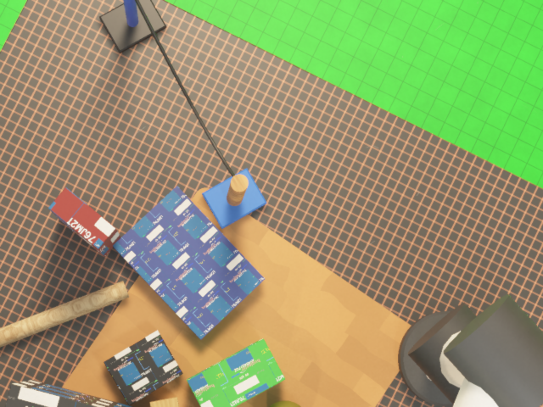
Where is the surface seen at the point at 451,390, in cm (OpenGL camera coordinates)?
(23.8, -24.7, -217.4)

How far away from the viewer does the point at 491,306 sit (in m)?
1.939

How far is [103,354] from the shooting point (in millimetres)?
2349

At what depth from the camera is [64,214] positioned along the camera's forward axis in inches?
85.91

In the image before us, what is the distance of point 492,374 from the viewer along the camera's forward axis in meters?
1.870

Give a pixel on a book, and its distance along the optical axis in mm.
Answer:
[188, 262], 2336 mm

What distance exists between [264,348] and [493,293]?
1.168 ft

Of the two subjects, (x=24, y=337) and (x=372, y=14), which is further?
(x=372, y=14)

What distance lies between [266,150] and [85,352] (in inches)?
15.36

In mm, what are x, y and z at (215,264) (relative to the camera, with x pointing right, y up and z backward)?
(-80, -87, -2338)

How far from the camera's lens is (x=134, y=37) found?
7.798 ft

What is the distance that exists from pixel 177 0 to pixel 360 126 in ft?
2.506

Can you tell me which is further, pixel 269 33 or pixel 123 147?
pixel 269 33

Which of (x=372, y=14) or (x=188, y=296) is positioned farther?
(x=372, y=14)

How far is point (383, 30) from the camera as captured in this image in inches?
120.66

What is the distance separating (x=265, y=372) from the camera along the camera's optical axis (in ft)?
7.464

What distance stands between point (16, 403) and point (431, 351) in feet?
1.777

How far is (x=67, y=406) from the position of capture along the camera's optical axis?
80.61 inches
